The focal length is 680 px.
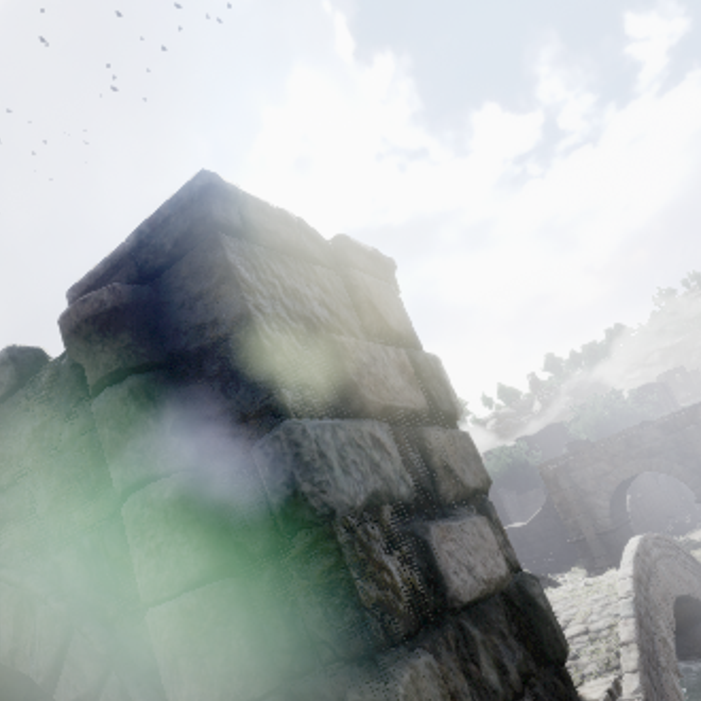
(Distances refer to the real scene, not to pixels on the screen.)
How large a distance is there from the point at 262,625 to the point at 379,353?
2072mm

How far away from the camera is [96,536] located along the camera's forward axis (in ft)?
13.8

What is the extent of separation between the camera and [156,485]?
365cm

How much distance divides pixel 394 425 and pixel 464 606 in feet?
3.90

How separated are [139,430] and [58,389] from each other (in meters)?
1.17

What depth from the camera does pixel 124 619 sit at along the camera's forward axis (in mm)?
4033

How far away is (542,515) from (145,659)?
43.2 meters

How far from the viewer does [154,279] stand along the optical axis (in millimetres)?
4123

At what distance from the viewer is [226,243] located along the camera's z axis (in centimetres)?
395

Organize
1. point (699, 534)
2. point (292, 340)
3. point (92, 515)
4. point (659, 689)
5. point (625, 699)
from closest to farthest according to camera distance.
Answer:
point (292, 340)
point (92, 515)
point (625, 699)
point (659, 689)
point (699, 534)

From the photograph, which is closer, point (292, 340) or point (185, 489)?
point (185, 489)

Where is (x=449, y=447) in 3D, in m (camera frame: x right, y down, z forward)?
(0.70, 0.73, 5.12)

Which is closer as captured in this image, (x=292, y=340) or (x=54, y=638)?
(x=292, y=340)

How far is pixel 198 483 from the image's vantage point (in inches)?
147

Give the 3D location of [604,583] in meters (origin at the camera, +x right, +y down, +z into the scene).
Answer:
(6.30, 5.97, 17.87)

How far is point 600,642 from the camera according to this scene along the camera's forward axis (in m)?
15.3

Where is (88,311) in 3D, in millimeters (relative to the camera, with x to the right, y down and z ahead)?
(-1571, -228, 3895)

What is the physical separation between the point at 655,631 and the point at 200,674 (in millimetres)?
14414

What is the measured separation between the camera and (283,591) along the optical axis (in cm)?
341

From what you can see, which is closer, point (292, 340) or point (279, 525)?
point (279, 525)

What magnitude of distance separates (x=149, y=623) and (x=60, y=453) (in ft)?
4.93

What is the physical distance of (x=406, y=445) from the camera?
451 centimetres

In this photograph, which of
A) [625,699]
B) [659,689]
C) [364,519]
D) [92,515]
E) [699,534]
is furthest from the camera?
[699,534]
